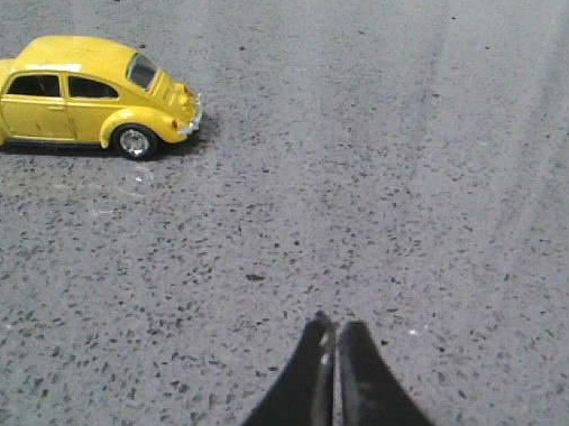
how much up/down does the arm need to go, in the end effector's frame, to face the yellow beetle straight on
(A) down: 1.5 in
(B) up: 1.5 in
(B)
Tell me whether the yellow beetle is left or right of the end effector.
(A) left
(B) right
(A)
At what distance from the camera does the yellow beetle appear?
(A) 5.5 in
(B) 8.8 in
(B)
